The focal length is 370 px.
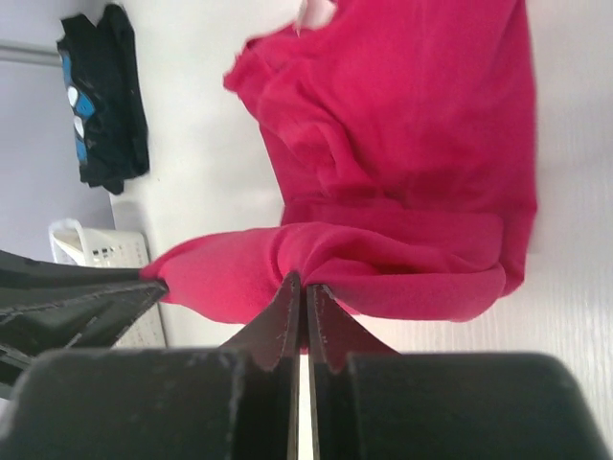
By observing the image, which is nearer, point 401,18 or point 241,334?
point 241,334

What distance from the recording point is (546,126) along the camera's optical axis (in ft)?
0.652

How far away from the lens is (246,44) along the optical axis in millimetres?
331

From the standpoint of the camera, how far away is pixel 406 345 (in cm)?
29.0

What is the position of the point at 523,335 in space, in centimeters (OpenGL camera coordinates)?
(13.2, -6.2, -22.6)

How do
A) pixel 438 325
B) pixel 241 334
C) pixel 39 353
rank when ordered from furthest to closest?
pixel 438 325 > pixel 39 353 > pixel 241 334

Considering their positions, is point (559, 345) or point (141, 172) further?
point (141, 172)

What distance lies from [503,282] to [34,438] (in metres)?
0.220

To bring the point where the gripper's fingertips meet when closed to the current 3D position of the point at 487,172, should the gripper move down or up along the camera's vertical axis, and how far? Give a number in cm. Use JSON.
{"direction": "up", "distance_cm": 5.5}

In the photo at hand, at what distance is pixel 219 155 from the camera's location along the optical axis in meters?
0.430

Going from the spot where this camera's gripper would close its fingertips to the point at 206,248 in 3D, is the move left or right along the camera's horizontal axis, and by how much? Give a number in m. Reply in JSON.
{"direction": "left", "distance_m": 0.055}

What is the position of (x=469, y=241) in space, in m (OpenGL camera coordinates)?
(0.093, -0.003, -0.214)

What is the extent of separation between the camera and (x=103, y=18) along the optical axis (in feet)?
1.793

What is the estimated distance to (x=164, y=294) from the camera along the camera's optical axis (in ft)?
0.854

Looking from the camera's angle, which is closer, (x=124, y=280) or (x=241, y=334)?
(x=241, y=334)

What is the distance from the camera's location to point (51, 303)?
21.9cm

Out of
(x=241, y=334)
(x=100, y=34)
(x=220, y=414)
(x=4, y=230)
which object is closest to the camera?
(x=220, y=414)

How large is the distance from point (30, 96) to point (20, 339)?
69.0 centimetres

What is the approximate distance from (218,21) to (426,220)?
31.0 centimetres

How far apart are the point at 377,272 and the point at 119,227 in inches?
27.17

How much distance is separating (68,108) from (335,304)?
858 mm

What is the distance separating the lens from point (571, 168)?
7.64 inches

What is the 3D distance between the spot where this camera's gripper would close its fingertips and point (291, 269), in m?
0.007

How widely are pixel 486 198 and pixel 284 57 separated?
7.67 inches

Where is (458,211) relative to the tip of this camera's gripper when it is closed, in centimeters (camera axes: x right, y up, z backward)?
(9.4, 3.2, -8.1)

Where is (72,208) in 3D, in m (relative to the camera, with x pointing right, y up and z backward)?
(-0.487, 0.055, -0.766)

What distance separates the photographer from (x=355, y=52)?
266 millimetres
